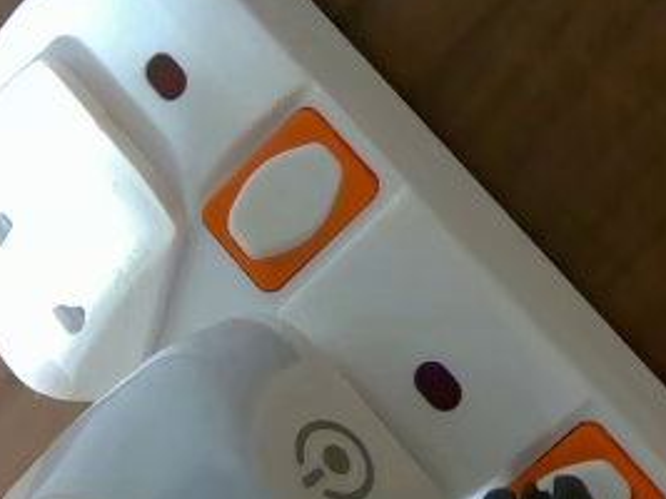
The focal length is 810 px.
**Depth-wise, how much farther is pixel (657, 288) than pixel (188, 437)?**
23 millimetres.

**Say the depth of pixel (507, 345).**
98 millimetres.

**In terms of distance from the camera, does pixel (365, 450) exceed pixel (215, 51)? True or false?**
False.

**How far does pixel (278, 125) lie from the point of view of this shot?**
108 millimetres.

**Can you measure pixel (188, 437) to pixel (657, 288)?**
63 millimetres.

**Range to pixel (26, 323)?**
132 millimetres.

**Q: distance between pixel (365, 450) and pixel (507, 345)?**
23 millimetres.

